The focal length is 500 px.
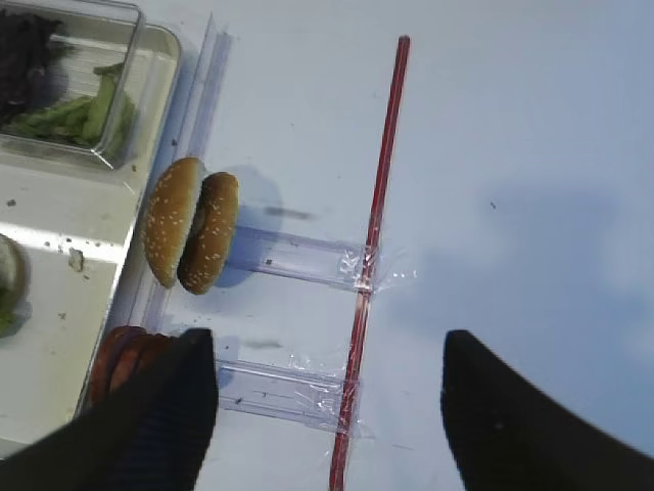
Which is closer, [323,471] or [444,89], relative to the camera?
[323,471]

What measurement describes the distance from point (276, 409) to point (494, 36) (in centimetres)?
38.7

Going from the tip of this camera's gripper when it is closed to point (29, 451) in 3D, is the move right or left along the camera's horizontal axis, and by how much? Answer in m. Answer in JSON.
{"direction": "left", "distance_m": 0.042}

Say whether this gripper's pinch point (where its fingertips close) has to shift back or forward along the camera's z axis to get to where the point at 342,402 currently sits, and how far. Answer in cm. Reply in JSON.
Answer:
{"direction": "forward", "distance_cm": 27.0}

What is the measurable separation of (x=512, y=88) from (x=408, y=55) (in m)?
0.10

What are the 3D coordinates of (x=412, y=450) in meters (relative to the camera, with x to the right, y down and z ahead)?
(0.063, 0.167, 0.382)

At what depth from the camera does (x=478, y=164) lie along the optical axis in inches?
17.43

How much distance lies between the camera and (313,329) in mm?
404

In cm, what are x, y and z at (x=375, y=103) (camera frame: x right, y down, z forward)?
(4.2, -11.5, 45.6)

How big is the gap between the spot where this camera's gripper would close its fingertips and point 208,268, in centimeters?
23.6

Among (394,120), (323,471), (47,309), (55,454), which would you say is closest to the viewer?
(55,454)

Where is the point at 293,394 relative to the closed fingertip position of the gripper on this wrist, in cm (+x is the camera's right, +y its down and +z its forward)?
(-2.8, 9.5, 27.1)

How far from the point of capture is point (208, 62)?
0.46 m

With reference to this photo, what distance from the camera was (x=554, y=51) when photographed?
472 mm

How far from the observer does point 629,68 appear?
0.47 m

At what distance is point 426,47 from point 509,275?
22.4 cm

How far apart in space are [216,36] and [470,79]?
0.24 meters

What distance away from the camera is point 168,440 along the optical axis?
0.296ft

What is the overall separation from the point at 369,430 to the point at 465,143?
0.26 metres

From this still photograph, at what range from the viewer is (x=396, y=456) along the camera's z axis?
0.38 metres

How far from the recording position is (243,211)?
42.8 cm

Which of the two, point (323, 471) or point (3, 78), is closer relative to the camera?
point (323, 471)

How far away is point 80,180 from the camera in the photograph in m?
0.43

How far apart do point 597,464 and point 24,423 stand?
0.42m

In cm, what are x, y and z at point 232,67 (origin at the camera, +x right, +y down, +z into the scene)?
(-9.0, -15.0, 46.2)

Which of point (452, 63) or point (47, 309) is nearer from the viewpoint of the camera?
point (47, 309)

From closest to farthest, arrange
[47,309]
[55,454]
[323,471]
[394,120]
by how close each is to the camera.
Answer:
[55,454]
[323,471]
[47,309]
[394,120]
